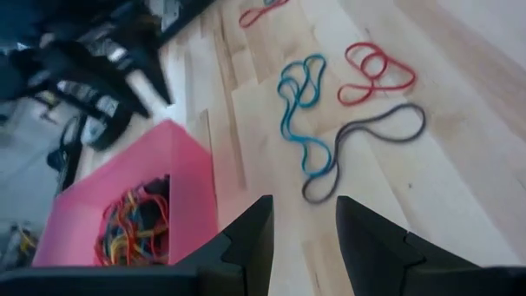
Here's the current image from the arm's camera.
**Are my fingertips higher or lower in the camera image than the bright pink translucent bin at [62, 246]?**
The fingertips are higher in the camera image.

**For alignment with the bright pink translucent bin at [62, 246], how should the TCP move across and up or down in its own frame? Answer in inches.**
It's 12.2in to the left and 7.4in down in the gripper's frame.

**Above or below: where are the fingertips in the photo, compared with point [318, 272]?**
In the photo, the fingertips are above point [318, 272].

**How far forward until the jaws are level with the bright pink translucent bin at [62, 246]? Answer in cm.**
Around 22.0cm forward.

